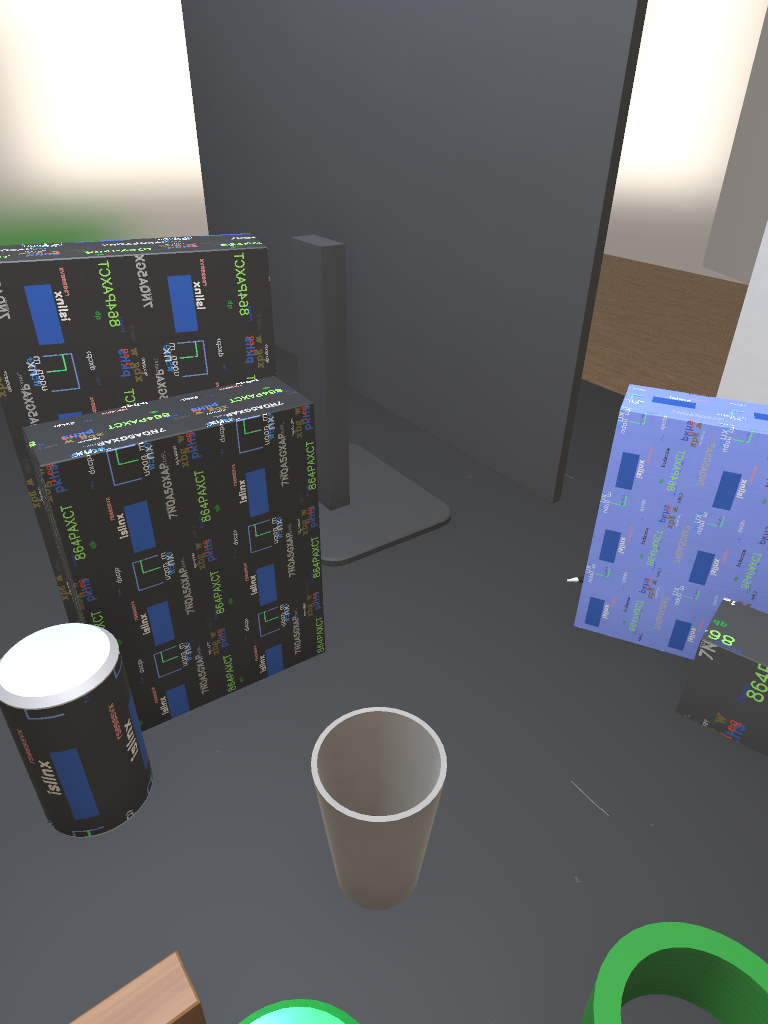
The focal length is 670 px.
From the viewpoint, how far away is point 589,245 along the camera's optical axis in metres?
0.39

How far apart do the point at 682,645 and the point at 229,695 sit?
36.6 cm

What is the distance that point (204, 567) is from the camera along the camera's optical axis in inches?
17.54

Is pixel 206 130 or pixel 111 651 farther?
pixel 206 130

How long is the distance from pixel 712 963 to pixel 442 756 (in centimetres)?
15.7

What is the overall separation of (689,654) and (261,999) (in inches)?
15.68

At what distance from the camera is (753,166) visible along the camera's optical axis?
171.83 inches

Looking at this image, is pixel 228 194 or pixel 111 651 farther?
pixel 228 194

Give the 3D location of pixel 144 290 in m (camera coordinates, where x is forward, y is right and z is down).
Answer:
(0.467, -0.168, -0.155)

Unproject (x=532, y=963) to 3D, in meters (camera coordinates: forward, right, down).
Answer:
(0.355, 0.079, 0.240)

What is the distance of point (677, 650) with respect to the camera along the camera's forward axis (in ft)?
1.80

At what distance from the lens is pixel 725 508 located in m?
0.48

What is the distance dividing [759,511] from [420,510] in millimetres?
340

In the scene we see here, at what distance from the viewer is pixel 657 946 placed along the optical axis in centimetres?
31.8

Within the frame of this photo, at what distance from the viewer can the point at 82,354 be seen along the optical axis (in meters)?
0.47

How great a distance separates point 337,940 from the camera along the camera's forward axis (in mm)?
363

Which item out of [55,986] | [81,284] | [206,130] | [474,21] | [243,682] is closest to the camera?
[55,986]
